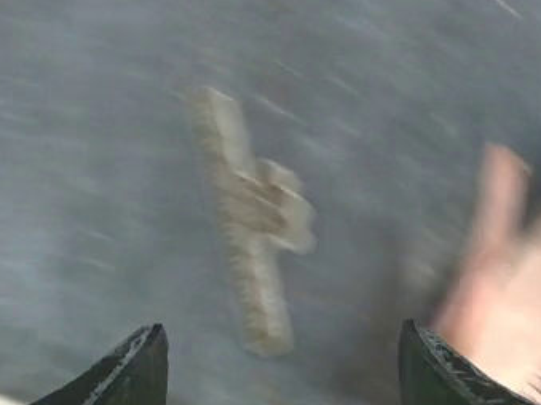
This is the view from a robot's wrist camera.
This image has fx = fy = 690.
Compute the norm of the vector from the spot at pixel (117, 139) to the spot at pixel (209, 117).
A. 2.2 inches
B. 4.7 inches
A
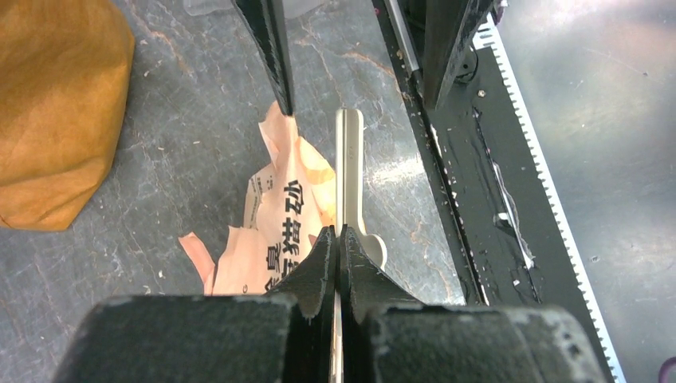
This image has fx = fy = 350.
Compute the norm of the vector from the spot at pixel (108, 97) to the spot at pixel (388, 84).
A. 5.4 inches
B. 8.4 inches
C. 12.9 inches
C
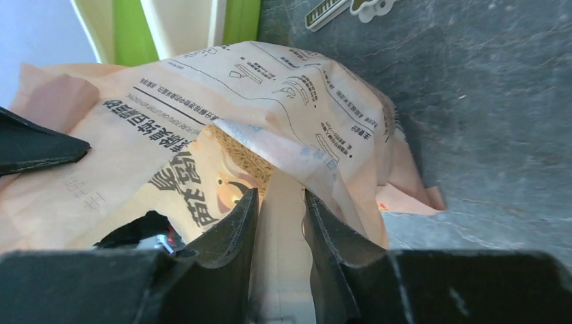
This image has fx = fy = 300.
Compute the norm of the vector from the spot at pixel (475, 161) to the spot at pixel (48, 218).
A. 6.3 inches
B. 30.1 inches
C. 17.9 inches
D. 10.7 inches
D
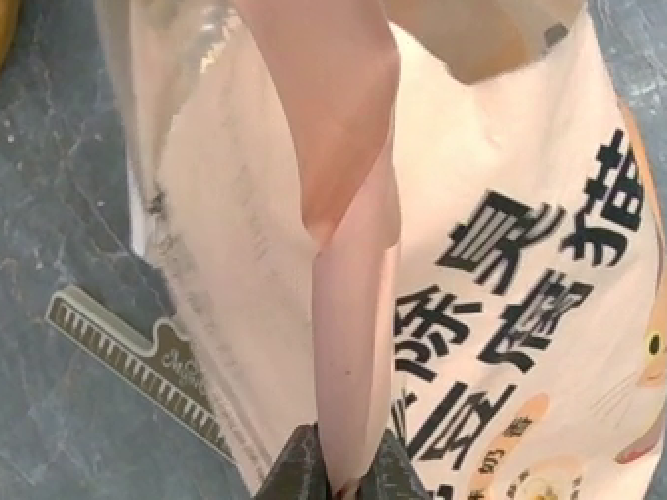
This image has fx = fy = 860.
Compute the norm of the vector from the spot at pixel (588, 145) to the spot at pixel (284, 457).
A. 2.3 inches
B. 4.0 inches
B
